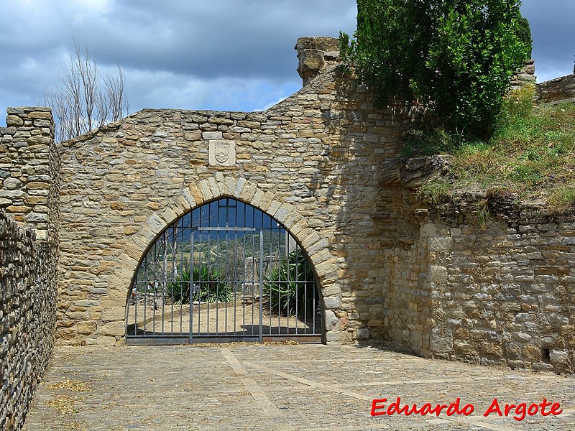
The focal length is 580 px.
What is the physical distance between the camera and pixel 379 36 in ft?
30.2

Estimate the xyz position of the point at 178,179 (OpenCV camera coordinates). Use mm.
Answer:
(-1683, -561, 9039)

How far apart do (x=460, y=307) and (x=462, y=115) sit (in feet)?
9.43

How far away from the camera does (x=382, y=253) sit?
30.7 ft

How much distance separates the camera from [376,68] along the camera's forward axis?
30.0 feet

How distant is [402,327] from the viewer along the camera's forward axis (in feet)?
28.3

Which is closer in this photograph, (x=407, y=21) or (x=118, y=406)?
(x=118, y=406)

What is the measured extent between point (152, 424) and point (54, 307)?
4.40 m

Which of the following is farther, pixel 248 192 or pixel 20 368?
pixel 248 192

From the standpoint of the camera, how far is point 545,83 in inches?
427

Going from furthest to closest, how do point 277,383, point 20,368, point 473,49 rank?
1. point 473,49
2. point 277,383
3. point 20,368

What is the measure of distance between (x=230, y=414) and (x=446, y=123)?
19.5ft

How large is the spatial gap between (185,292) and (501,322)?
8.69 m

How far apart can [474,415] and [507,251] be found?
109 inches

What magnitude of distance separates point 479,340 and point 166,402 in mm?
3979

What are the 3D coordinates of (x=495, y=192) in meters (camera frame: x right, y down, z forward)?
(2.58, -0.29, 7.25)

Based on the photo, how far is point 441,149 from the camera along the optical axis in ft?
27.5

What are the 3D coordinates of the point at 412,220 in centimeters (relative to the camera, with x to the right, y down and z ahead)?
(186, 8, 866)

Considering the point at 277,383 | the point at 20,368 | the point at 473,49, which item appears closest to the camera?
the point at 20,368

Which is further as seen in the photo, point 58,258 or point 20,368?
point 58,258

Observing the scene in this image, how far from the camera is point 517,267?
6.98 meters

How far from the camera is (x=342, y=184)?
9336mm

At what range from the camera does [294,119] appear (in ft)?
30.7
